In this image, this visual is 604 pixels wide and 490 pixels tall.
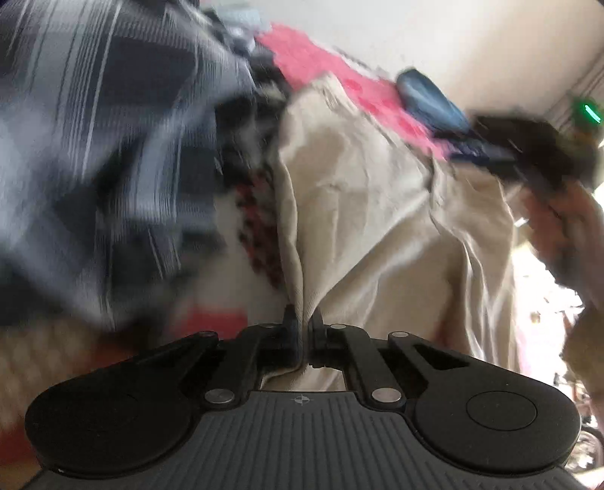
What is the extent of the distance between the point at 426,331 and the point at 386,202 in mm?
121

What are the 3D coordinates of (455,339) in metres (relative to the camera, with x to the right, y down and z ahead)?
(0.131, 0.079, 0.207)

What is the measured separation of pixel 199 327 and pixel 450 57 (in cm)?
158.5

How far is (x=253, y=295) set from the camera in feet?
0.603

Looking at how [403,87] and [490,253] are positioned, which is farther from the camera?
[403,87]

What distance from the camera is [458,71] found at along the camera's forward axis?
1102mm

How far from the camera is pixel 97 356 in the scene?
115 millimetres

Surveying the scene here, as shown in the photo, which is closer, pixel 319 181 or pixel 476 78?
pixel 319 181

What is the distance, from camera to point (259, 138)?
9.43 inches

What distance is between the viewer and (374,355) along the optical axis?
0.081 metres

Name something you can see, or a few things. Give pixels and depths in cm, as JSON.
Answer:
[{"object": "beige garment", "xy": [378, 211], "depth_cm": 23.7}]

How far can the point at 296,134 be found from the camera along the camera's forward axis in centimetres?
24.3

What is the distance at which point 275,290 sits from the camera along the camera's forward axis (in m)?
0.193

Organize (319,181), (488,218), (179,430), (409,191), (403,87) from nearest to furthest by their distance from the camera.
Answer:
(179,430)
(319,181)
(409,191)
(488,218)
(403,87)

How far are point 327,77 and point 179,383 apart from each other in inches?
14.83

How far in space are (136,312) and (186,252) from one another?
0.162 feet

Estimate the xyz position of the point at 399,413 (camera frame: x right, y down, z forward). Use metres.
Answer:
(0.023, 0.040, 0.057)

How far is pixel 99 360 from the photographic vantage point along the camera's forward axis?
115 millimetres
